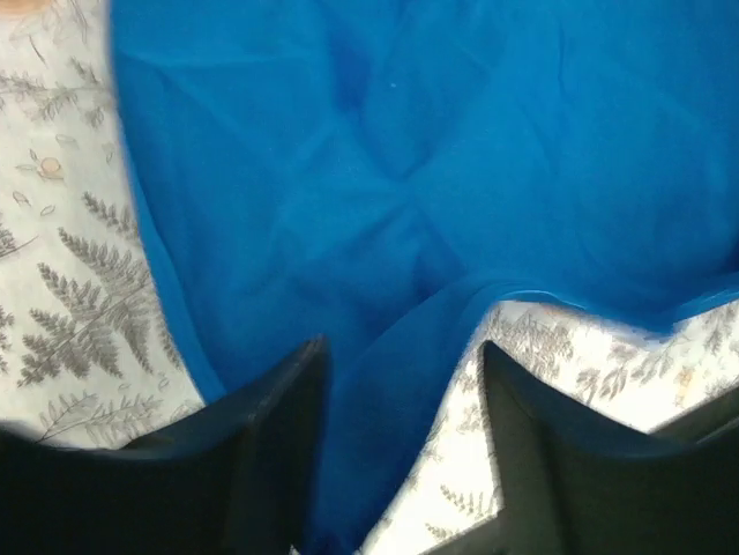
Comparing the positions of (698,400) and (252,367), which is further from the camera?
(698,400)

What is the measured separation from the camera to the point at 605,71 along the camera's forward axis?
0.325 meters

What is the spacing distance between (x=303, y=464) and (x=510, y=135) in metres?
0.241

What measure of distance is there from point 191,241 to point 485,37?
8.51 inches

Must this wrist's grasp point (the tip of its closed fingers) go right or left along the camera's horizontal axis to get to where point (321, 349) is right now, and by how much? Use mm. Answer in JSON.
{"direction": "left", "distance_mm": 24}

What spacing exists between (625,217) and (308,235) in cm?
20.5

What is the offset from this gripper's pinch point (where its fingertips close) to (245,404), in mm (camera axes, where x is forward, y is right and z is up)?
(-51, -33, -4)

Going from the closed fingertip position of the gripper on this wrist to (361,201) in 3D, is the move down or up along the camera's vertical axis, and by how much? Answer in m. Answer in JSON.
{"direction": "up", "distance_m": 0.061}

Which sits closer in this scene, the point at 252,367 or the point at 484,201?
the point at 252,367

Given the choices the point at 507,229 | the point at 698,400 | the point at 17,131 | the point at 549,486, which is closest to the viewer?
the point at 549,486

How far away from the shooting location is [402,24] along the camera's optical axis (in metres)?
0.294

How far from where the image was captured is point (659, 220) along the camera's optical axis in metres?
0.317

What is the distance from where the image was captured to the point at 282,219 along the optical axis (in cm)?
25.6

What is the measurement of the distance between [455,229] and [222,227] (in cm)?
12.5

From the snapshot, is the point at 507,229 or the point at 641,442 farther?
the point at 507,229

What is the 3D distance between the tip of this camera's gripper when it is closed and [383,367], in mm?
108

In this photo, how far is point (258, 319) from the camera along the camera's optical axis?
24.9 cm

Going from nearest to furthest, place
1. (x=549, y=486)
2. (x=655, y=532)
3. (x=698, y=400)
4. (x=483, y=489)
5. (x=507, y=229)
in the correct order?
(x=655, y=532)
(x=549, y=486)
(x=483, y=489)
(x=507, y=229)
(x=698, y=400)

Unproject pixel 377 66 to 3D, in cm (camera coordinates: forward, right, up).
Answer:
(28.5, 0.5, 12.0)

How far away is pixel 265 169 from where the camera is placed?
25.8 centimetres

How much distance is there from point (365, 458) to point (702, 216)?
281 millimetres

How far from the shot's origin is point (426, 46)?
11.63 inches

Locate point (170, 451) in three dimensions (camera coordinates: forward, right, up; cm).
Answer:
(6.8, -2.6, -2.3)

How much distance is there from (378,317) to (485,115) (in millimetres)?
141

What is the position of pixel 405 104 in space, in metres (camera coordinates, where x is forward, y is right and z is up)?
(0.285, 0.021, 0.099)

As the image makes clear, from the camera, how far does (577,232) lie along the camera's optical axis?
0.301m

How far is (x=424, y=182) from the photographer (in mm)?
280
